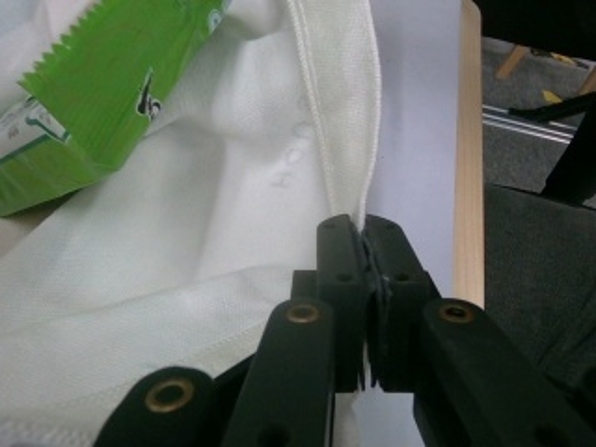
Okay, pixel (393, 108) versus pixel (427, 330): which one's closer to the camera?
pixel (427, 330)
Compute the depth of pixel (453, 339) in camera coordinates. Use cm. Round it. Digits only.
6
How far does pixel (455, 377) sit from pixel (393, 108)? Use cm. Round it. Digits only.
21
